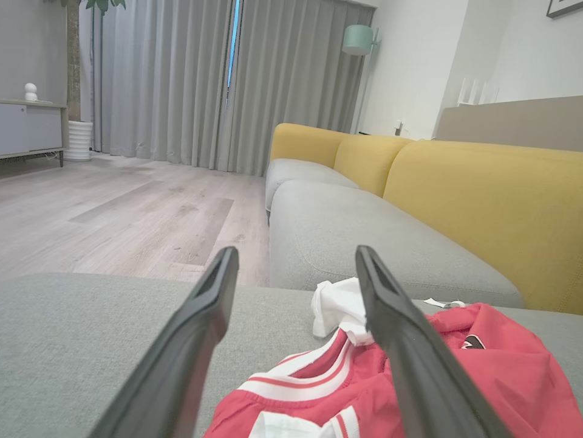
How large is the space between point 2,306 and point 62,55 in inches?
130.88

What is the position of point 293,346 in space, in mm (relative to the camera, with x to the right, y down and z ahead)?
(1, 129, 295)

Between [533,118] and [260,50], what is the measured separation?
115.53 inches

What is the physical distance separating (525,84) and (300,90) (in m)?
2.39

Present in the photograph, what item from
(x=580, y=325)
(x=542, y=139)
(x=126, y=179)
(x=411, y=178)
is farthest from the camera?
(x=126, y=179)

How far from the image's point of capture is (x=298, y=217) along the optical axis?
920 mm

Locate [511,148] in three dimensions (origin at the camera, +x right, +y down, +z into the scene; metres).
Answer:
(0.699, -0.226, 0.927)

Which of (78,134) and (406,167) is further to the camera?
(78,134)

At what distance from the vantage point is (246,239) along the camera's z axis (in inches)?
62.26

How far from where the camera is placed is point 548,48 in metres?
1.38

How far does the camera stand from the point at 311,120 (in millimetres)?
3560

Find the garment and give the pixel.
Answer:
[470,365]

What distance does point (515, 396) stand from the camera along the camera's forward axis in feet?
0.78

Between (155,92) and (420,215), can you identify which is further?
(155,92)

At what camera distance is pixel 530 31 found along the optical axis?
4.906 ft

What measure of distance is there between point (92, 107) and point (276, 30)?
2.20 metres

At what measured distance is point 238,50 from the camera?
3308 mm

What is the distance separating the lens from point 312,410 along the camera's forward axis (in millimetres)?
209
